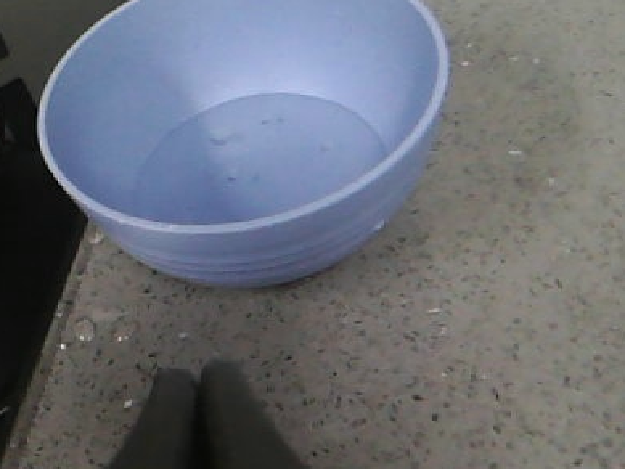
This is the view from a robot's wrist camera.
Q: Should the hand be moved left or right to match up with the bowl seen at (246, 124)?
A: right
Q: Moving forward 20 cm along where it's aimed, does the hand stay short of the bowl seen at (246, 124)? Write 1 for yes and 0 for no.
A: 1
